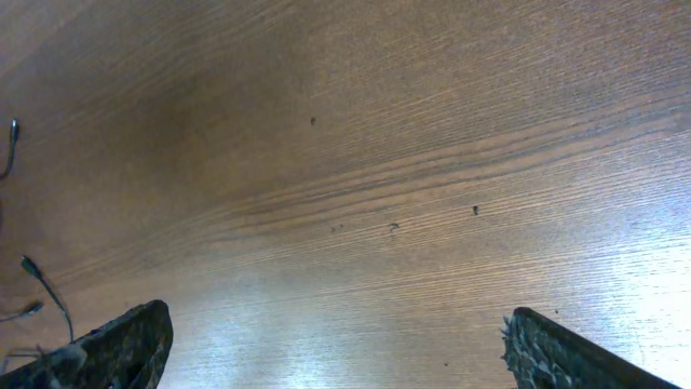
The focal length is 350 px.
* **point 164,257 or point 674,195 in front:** point 674,195
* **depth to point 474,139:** 10 in
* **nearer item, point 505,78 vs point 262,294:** point 505,78
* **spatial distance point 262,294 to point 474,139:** 10 in
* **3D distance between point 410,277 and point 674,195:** 7 in
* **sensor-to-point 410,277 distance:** 12 in
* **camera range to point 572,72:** 9 in
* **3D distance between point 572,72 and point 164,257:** 16 in
